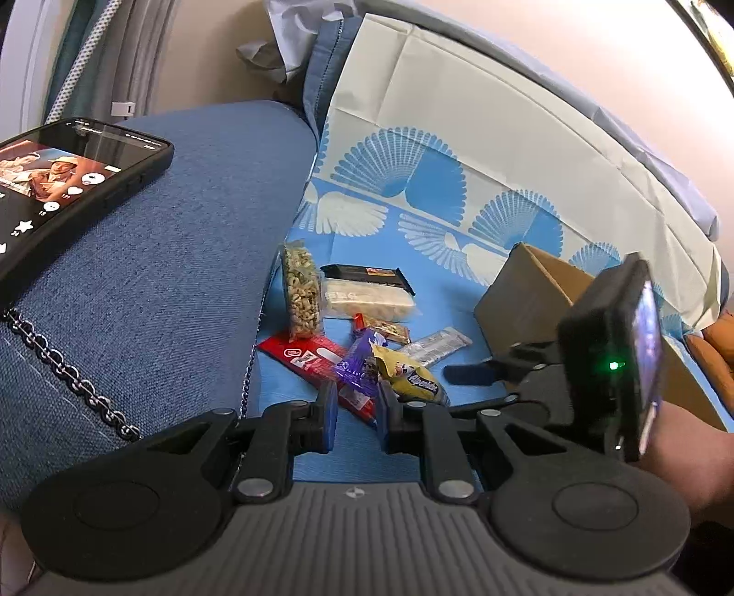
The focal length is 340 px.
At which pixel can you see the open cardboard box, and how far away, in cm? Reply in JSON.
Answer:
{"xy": [528, 298], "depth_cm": 37.9}

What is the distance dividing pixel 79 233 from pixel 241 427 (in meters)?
0.084

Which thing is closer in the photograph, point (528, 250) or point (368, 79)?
point (528, 250)

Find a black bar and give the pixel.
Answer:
(367,275)

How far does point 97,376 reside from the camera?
70 mm

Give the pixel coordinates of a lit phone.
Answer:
(69, 184)

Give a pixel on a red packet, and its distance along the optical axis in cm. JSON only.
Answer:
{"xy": [312, 360], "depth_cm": 29.7}

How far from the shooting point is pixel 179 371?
0.333ft

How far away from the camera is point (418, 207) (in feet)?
2.147

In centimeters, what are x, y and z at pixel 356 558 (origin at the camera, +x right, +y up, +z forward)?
(0.0, -3.9, 4.3)

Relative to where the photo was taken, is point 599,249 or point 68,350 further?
point 599,249

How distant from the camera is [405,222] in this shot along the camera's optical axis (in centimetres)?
65.2

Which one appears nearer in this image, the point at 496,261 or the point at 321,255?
the point at 321,255

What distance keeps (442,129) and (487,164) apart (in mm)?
122

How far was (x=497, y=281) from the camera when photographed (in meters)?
0.452

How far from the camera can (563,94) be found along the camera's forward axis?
0.581 meters

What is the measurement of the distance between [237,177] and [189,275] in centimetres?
10.5

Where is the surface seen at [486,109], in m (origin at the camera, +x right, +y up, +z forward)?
(0.264, 0.406, 0.581)

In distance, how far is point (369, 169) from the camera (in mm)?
612

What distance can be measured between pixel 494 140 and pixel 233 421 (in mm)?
718

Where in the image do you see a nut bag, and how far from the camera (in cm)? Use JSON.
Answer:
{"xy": [301, 294], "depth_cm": 27.8}

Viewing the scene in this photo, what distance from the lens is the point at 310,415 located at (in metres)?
0.105
